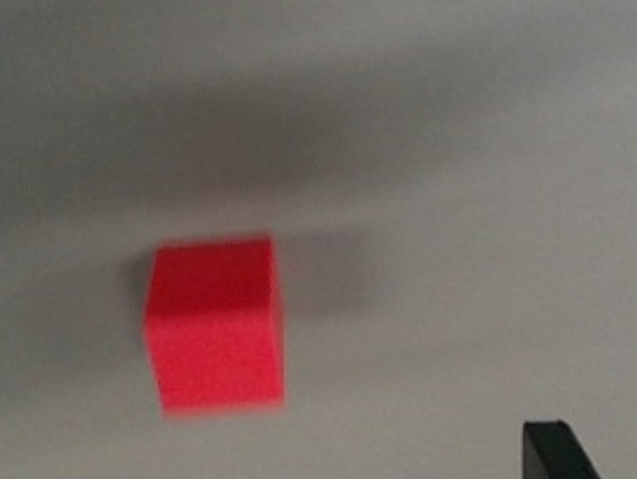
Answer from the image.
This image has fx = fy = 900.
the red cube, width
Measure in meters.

0.04 meters

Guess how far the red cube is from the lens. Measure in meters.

0.24 meters

